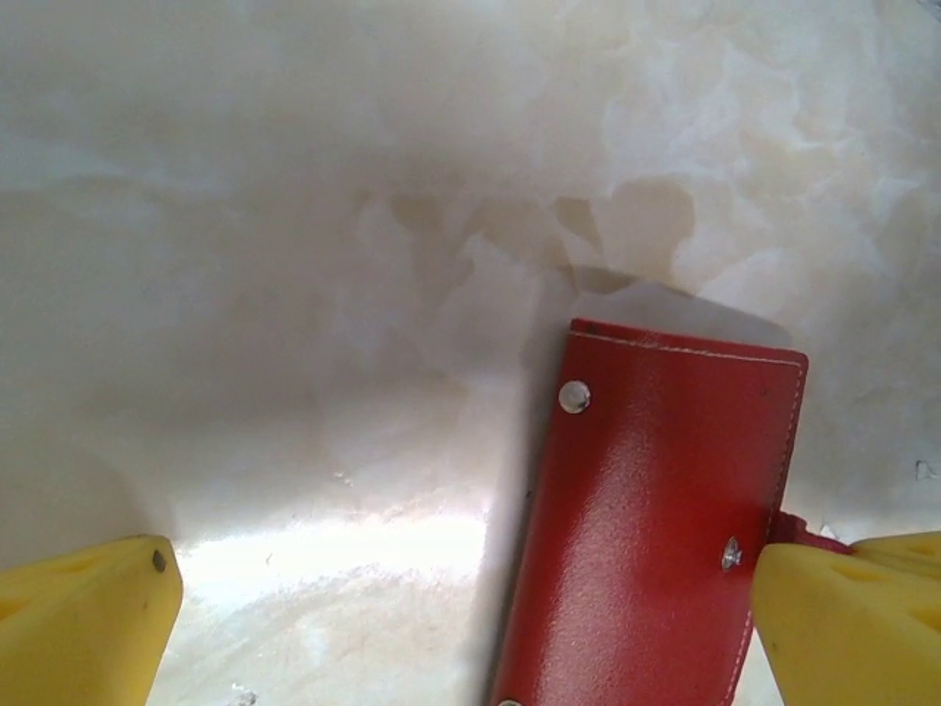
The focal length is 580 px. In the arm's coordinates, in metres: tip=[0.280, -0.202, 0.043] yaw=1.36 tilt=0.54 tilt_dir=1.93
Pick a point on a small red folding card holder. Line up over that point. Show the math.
Small red folding card holder: pixel (657, 500)
Going straight down, the gripper lands at: (400, 500)
Error right in the image ≈ 0.055 m
Error up in the image ≈ -0.003 m
Image right, in the arm's axes = (cos(yaw), sin(yaw)) = (cos(1.36), sin(1.36)) = (0.209, 0.978)
Image up, in the arm's axes = (-sin(yaw), cos(yaw)) = (-0.978, 0.209)
Move = error right × image right + error up × image up = 0.055 × (0.209, 0.978) + (-0.003) × (-0.978, 0.209) = (0.014, 0.053) m
New position = tip + move = (0.280, -0.202) + (0.014, 0.053) = (0.294, -0.149) m
Length of the move = √(0.014² + 0.053²) = 0.055 m
Already lined up (within 0.02 m)? 0.055 ≥ 0.02, so no
